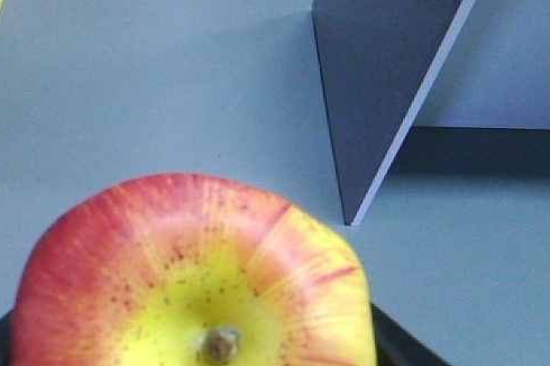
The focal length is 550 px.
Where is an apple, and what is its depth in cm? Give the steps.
Location: (193, 338)
Edge pixels: (12, 328), (372, 328)
Apparent size = 372 - 12 = 360 px
Real size ≈ 6.3 cm
Distance from the camera = focal length · real size / apparent size = 550 · 6.3 / 360 = 9.6 cm
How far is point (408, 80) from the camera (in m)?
0.949
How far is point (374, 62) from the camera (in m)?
1.114
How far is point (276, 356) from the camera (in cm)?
9.4
